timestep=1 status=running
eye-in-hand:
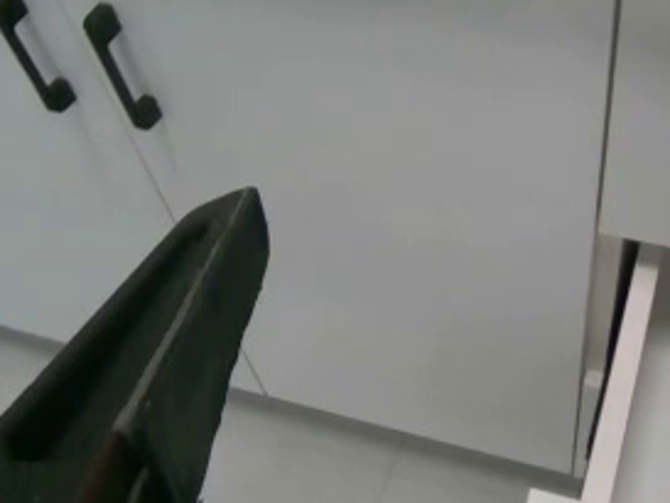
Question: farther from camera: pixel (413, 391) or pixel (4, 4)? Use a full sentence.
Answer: Of the pair pixel (413, 391) and pixel (4, 4), the one farther out is pixel (413, 391).

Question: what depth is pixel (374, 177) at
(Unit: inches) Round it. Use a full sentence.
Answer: The depth of pixel (374, 177) is 22 inches.

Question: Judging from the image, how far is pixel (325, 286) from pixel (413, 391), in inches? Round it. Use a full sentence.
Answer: The direct distance between pixel (325, 286) and pixel (413, 391) works out to 6 inches.

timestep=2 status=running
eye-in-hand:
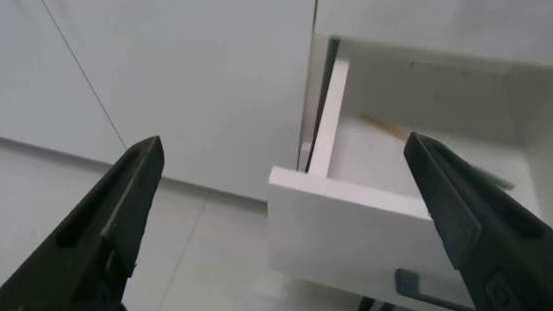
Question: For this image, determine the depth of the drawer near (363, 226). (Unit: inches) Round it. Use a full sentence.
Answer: From the viewpoint of this photo, the drawer near (363, 226) is 11 inches away.

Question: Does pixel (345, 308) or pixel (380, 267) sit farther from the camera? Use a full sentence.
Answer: Depth comparison of pixel (345, 308) and pixel (380, 267): the farther is pixel (345, 308).

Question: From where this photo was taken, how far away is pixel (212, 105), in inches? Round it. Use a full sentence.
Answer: From the lens, pixel (212, 105) is about 19 inches away.

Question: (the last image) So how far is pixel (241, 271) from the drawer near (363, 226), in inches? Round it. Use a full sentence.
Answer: Between pixel (241, 271) and the drawer near (363, 226), the distance is 17 inches.

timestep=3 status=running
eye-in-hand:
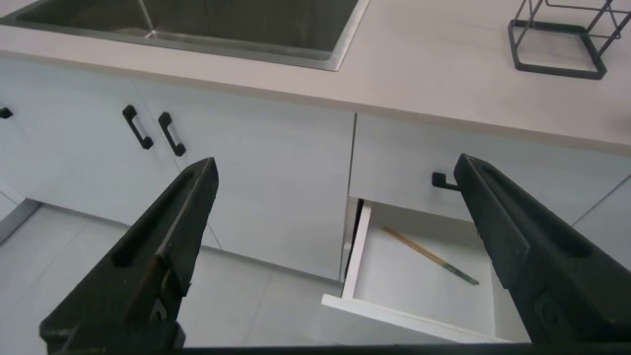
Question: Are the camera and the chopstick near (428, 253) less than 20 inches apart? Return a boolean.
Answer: false

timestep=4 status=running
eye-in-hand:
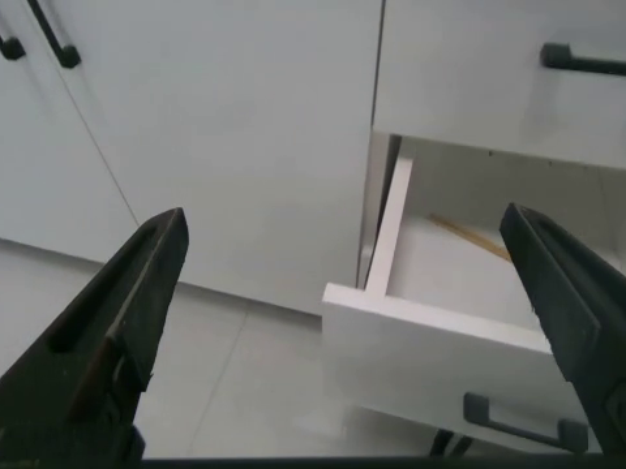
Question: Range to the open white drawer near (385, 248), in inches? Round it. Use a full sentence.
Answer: The z-distance from the camera to the open white drawer near (385, 248) is 15 inches.

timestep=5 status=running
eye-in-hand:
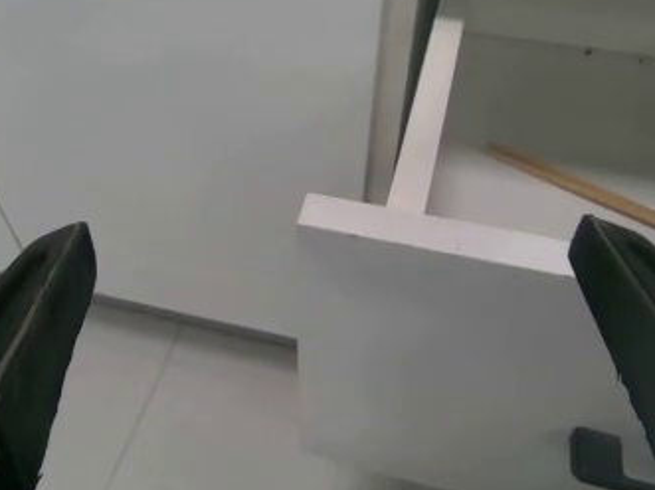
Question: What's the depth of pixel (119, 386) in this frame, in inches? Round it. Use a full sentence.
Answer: Relative to the camera, pixel (119, 386) sits at a depth of 26 inches.

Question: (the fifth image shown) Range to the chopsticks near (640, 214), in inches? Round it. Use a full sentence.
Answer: The depth of the chopsticks near (640, 214) is 18 inches.

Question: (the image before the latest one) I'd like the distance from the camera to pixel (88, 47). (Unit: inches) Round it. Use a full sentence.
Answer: Along the camera's viewing axis, pixel (88, 47) is 17 inches out.

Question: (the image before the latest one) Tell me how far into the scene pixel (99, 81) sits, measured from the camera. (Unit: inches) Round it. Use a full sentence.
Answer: From where the picture was taken, pixel (99, 81) is about 18 inches away.

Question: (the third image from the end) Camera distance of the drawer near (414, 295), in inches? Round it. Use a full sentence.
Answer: Along the camera's viewing axis, the drawer near (414, 295) is 25 inches out.

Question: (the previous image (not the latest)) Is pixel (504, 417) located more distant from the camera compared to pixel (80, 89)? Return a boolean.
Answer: false

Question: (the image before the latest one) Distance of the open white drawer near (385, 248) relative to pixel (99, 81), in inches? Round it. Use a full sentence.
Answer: Between pixel (99, 81) and the open white drawer near (385, 248), the distance is 14 inches.

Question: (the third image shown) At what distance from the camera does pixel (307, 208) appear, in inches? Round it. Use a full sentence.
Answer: In camera coordinates, pixel (307, 208) has a depth of 25 inches.

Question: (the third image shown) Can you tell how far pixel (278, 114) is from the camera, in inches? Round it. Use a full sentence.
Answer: Judging by eye, pixel (278, 114) is 18 inches from the camera.

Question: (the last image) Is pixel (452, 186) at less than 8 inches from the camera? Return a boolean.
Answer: false

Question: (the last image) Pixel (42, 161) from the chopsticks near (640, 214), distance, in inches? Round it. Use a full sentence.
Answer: The actual distance between pixel (42, 161) and the chopsticks near (640, 214) is close to 18 inches.

